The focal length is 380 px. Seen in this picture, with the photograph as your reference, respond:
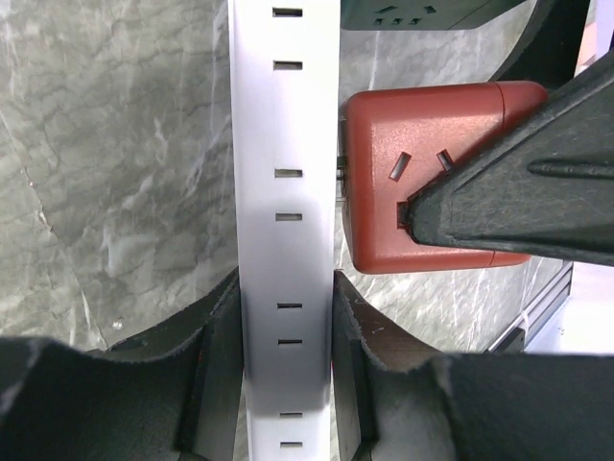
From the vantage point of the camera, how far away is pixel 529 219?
10.1cm

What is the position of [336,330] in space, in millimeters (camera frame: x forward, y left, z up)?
(109, -9, -28)

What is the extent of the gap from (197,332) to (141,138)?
109mm

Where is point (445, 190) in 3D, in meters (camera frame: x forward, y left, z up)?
(0.101, -0.038, 0.011)

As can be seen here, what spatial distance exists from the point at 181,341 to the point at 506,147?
3.61 inches

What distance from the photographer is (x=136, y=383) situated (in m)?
0.048

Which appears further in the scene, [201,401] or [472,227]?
[472,227]

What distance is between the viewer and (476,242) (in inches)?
4.10

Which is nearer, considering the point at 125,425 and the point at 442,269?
the point at 125,425

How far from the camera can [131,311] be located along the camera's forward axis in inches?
6.82

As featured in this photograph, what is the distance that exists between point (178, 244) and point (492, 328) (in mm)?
417

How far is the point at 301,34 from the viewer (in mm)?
93

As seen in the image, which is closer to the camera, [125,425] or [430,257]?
[125,425]

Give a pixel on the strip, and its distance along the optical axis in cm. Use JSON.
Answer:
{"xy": [289, 192], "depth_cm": 10.5}

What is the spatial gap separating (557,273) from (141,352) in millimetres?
664

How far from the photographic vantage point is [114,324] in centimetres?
17.0

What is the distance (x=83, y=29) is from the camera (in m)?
0.138

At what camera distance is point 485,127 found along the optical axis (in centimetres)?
10.1

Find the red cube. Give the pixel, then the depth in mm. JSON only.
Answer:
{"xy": [422, 173], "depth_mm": 106}
